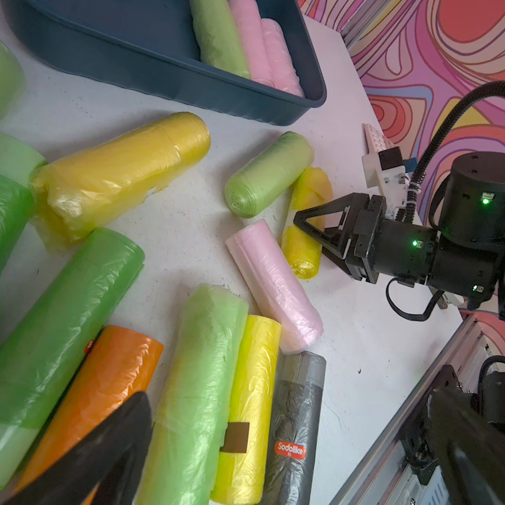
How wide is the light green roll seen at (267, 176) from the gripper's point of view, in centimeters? Around 4.8 centimeters, I'd say.
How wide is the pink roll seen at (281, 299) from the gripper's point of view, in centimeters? Around 4.8 centimeters, I'd say.
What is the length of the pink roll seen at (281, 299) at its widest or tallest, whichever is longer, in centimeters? 12.8 centimeters end to end.
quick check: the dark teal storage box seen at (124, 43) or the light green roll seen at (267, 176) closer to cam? That would be the dark teal storage box.
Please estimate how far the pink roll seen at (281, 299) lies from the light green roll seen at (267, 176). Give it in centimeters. About 13.1 centimeters.
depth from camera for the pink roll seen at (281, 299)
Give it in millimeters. Estimated at 284 millimeters.
